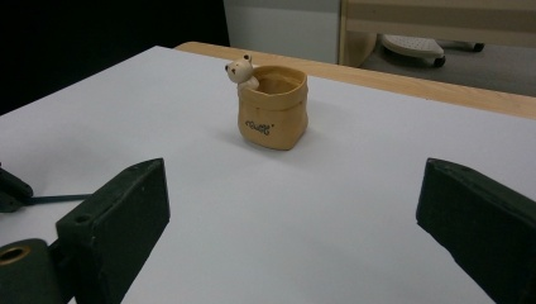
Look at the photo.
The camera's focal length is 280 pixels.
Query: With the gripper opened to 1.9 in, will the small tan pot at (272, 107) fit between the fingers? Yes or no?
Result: no
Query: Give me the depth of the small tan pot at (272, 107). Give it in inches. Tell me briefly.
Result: Somewhere near 11.2 in.
